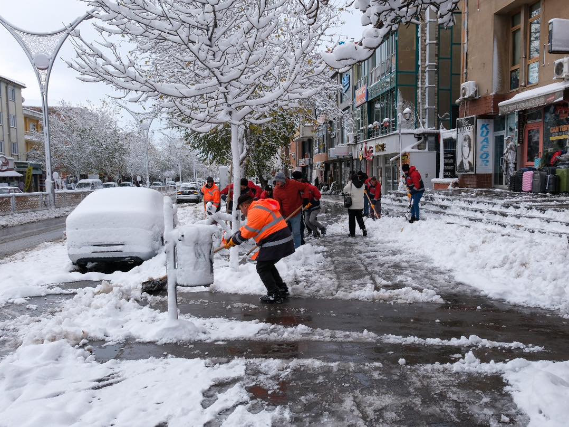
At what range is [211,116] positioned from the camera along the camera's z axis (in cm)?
819

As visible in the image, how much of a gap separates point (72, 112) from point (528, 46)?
49344mm

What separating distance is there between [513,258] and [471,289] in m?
1.23

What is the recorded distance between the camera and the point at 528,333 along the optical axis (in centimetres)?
461

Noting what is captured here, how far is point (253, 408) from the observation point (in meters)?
3.30

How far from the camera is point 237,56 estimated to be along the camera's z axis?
8.72 metres

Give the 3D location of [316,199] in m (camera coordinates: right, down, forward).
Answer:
(0.70, -0.30, 10.67)

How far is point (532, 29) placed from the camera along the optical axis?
570 inches

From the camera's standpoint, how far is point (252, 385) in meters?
3.66

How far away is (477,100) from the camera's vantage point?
16.7 metres

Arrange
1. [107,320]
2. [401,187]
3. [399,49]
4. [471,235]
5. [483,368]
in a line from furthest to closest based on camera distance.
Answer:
[399,49] → [401,187] → [471,235] → [107,320] → [483,368]

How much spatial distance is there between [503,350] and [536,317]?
127 centimetres

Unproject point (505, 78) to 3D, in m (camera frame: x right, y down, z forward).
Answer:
(7.39, -4.52, 15.87)

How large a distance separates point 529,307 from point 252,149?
1474cm

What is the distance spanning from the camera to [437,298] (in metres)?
5.99

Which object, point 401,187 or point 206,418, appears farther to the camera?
point 401,187

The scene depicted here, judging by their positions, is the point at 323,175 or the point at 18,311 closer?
the point at 18,311

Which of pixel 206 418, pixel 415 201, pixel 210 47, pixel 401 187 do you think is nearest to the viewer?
pixel 206 418

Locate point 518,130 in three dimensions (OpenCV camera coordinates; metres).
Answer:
(7.52, -2.68, 15.21)

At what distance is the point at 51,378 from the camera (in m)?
3.90

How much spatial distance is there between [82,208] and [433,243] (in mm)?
6796

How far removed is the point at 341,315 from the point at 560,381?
2.57 m

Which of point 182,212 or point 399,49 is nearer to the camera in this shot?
point 182,212
